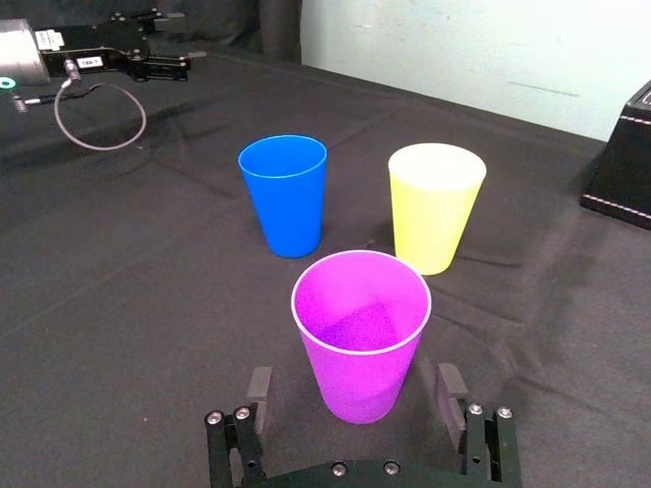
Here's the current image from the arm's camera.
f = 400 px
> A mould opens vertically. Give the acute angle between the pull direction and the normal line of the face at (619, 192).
90 degrees
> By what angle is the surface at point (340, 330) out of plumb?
9 degrees
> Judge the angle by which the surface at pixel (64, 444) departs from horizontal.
0 degrees
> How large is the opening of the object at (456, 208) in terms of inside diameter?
5.9 cm
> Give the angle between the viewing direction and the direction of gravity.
50 degrees
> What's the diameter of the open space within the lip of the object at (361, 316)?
5.9 cm
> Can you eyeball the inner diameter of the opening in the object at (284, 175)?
5.8 cm
